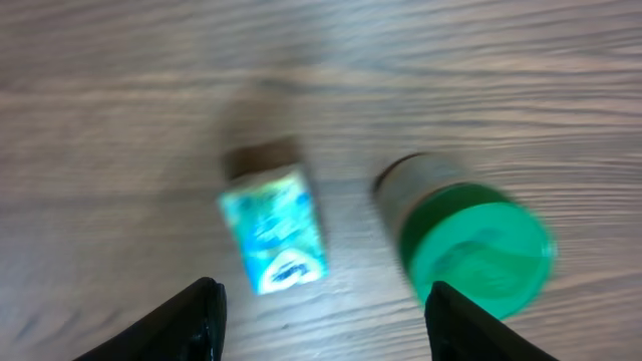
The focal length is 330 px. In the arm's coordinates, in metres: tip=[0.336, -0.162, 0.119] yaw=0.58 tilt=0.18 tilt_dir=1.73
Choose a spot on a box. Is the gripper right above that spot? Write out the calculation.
Box: pixel (273, 231)
Where the gripper would land: (307, 187)
Offset right in the image ≈ -0.021 m
Offset up in the image ≈ -0.025 m
Image right, in the arm's axes = (cos(yaw), sin(yaw)) = (cos(0.58), sin(0.58)) = (0.836, 0.548)
Image up, in the arm's axes = (-sin(yaw), cos(yaw)) = (-0.548, 0.836)
Move = offset right × image right + offset up × image up = -0.021 × (0.836, 0.548) + (-0.025) × (-0.548, 0.836) = (-0.004, -0.032) m
Goal = tip + move = (0.336, -0.162) + (-0.004, -0.032) = (0.332, -0.194) m
Distance to move = √((-0.004)² + (-0.032)²) = 0.032 m
Lined up (within 0.02 m)? 0.032 ≥ 0.02, so no
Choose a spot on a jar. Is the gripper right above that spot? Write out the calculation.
Jar: pixel (471, 252)
Where the gripper would land: (307, 187)
Offset right in the image ≈ 0.070 m
Offset up in the image ≈ -0.010 m
Image right, in the arm's axes = (cos(yaw), sin(yaw)) = (cos(0.58), sin(0.58)) = (0.836, 0.548)
Image up, in the arm's axes = (-sin(yaw), cos(yaw)) = (-0.548, 0.836)
Move = offset right × image right + offset up × image up = 0.070 × (0.836, 0.548) + (-0.010) × (-0.548, 0.836) = (0.064, 0.030) m
Goal = tip + move = (0.336, -0.162) + (0.064, 0.030) = (0.400, -0.132) m
Distance to move = √(0.064² + 0.030²) = 0.071 m
Lined up (within 0.02 m)? 0.071 ≥ 0.02, so no
